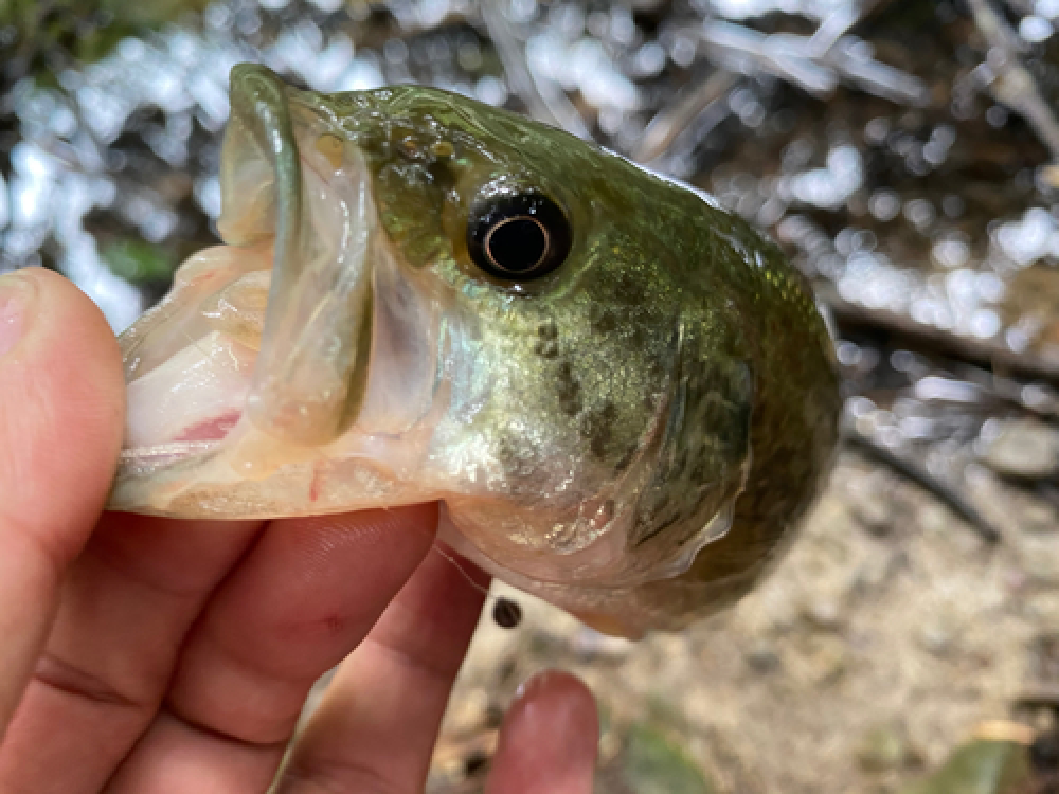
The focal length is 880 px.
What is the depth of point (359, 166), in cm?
10.9
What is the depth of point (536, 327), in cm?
11.4
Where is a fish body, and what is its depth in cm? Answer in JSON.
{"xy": [488, 352], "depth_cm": 11.2}
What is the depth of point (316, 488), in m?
0.12
